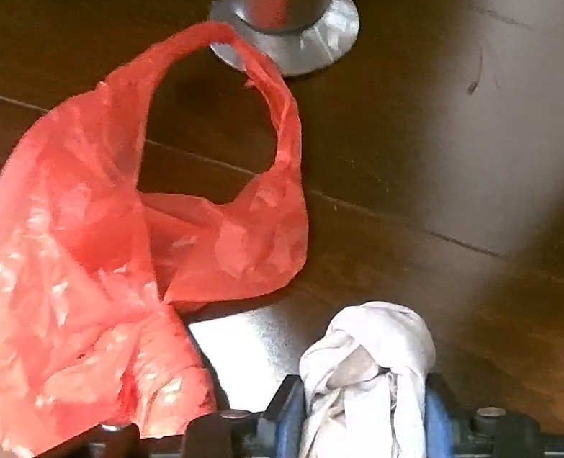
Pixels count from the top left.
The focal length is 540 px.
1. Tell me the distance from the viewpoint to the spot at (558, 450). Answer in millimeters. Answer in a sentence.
From the lens, the spot at (558, 450) is about 82 mm away.
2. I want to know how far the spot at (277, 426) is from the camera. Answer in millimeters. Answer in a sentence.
The camera is separated from the spot at (277, 426) by 101 mm.
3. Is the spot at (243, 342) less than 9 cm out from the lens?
Nope.
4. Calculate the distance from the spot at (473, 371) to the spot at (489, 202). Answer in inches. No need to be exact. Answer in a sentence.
The Euclidean distance from the spot at (473, 371) to the spot at (489, 202) measures 3 in.
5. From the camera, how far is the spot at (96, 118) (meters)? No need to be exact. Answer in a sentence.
The distance between the lens and the spot at (96, 118) is 0.17 m.
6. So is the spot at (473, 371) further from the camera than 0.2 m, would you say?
Nope.
